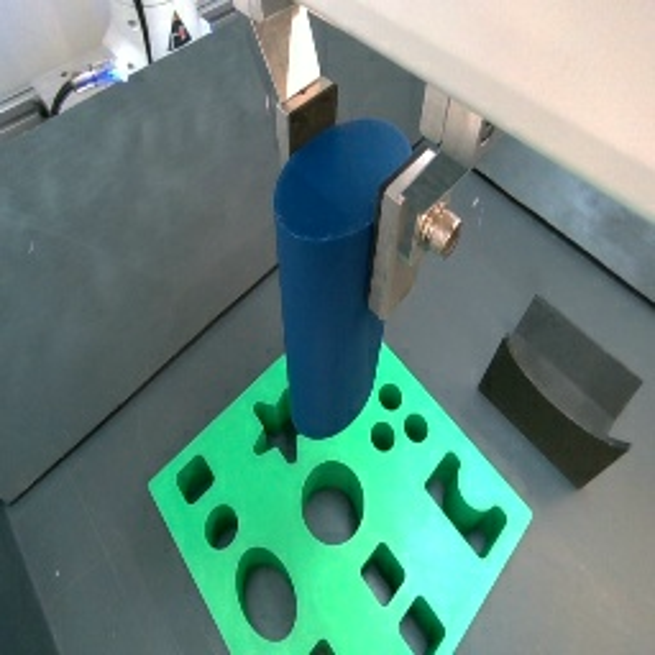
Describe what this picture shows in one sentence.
A metal gripper holds a blue rounded block above a green board with shaped holes, while a dark block with a curved side lies on the grey surface nearby.
Give me the direct distance from the spot at pixel (561,385) to the spot at pixel (466,62). Answer in centimeters. Digits only.
44.3
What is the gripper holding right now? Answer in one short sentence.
The gripper is holding a blue block with a rounded, oval-like cross-section.
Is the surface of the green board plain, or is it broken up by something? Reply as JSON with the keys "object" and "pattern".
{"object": "green board", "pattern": "cut-out holes in various shapes, including a star, circles and rounded rectangles"}
At what distance from the camera does the green block seen at (436,551) appear, in centimeters? Digits only.
31.4
